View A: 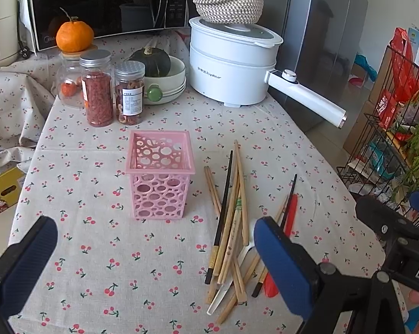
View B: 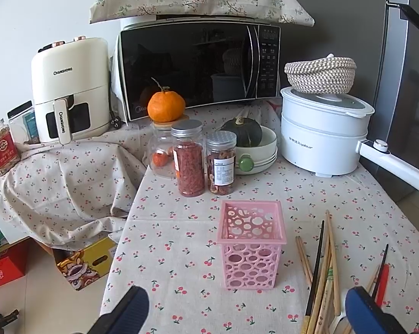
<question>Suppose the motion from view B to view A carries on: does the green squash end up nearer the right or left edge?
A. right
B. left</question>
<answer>B.</answer>
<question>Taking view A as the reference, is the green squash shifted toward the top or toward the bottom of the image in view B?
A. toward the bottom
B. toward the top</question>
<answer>A.</answer>
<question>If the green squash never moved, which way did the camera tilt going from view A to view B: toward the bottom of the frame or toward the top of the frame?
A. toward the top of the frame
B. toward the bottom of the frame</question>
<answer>A.</answer>
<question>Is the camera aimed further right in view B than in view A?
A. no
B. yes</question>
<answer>A.</answer>
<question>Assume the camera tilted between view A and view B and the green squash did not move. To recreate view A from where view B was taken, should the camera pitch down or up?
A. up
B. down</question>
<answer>B.</answer>
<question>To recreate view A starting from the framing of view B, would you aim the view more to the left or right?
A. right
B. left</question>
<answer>A.</answer>
